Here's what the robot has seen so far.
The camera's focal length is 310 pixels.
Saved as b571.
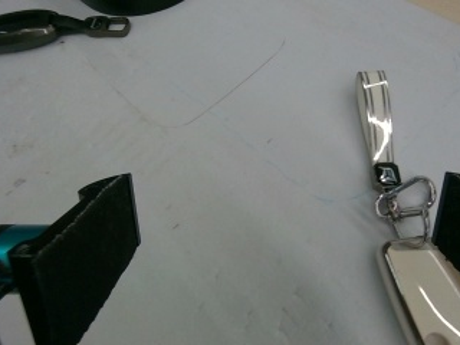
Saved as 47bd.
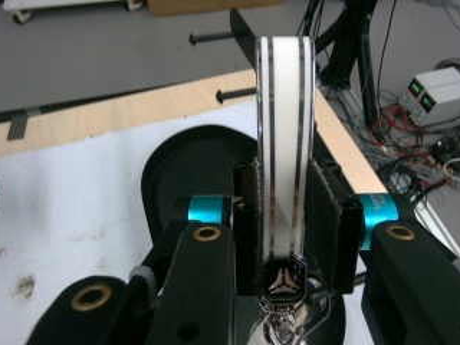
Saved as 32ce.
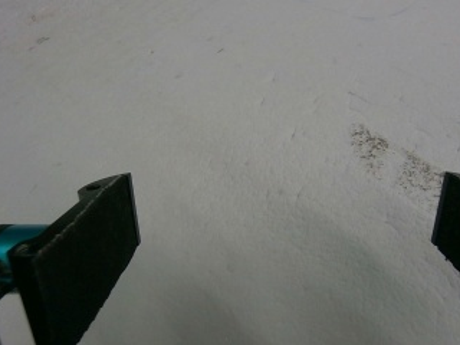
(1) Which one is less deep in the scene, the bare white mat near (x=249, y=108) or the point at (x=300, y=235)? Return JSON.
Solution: {"answer": "point at (x=300, y=235)"}
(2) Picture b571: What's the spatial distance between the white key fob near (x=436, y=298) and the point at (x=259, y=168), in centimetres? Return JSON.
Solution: {"answer_cm": 12.8}
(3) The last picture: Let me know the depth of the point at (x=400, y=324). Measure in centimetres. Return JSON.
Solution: {"answer_cm": 10.5}
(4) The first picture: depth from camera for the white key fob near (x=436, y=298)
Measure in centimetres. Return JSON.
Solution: {"answer_cm": 16.2}
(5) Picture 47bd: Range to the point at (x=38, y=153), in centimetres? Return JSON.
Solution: {"answer_cm": 41.7}
